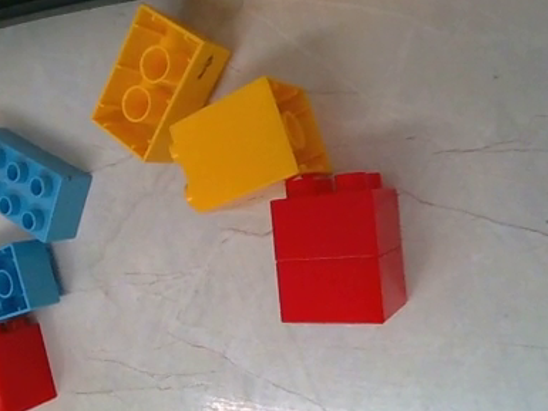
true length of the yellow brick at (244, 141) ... 50 mm
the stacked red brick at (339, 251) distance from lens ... 162 mm
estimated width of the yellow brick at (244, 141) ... 32 mm
